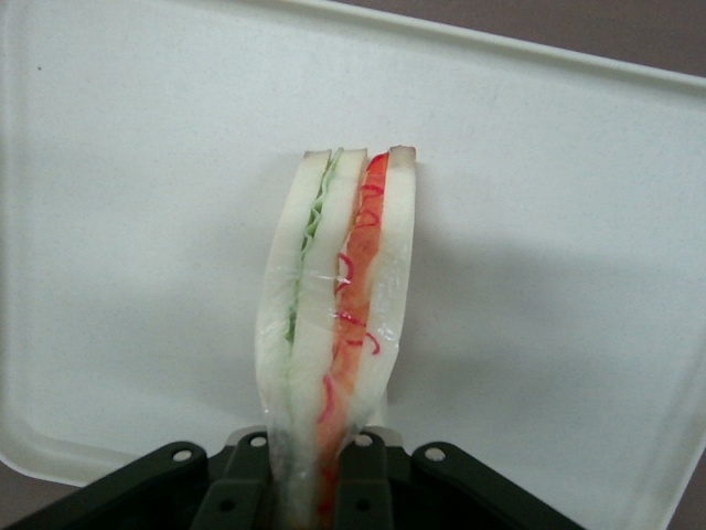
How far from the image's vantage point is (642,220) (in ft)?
0.65

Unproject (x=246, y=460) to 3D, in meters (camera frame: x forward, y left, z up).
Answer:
(0.109, 0.028, -0.049)

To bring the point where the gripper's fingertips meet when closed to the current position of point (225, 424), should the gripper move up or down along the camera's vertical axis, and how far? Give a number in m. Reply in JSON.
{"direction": "down", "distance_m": 0.034}

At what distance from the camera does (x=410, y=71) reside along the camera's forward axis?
18.9 centimetres

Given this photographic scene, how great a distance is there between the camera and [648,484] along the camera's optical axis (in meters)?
0.23

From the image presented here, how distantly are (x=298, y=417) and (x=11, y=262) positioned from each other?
0.20 meters

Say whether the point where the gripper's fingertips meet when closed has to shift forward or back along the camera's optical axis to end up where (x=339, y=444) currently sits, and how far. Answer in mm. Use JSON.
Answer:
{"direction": "back", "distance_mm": 47}

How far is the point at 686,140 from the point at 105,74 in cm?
26.6

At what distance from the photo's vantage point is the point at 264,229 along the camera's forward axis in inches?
8.30

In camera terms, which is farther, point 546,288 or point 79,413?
point 79,413

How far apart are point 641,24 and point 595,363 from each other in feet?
0.51

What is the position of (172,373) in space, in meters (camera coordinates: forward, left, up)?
(0.234, 0.101, -0.056)

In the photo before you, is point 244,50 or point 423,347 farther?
point 423,347

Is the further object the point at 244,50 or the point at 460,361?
the point at 460,361

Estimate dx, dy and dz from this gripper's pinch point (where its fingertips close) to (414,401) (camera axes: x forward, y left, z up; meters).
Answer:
(0.066, -0.043, -0.018)

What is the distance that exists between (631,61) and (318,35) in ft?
0.45

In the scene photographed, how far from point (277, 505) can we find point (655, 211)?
7.98 inches

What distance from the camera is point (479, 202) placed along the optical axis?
0.20m

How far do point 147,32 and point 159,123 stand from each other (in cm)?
3.9

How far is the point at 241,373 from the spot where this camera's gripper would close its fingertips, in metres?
0.08

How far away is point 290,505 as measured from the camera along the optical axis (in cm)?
11.1

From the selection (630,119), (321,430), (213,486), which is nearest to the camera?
(213,486)

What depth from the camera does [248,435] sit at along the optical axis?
11.9cm

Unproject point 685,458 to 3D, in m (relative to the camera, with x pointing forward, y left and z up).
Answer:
(0.226, -0.174, -0.099)

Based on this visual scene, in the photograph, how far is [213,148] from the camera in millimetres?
202

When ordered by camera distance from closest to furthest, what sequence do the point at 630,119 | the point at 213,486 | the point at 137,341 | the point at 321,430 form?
the point at 213,486
the point at 321,430
the point at 630,119
the point at 137,341

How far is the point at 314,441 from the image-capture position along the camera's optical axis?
0.382ft
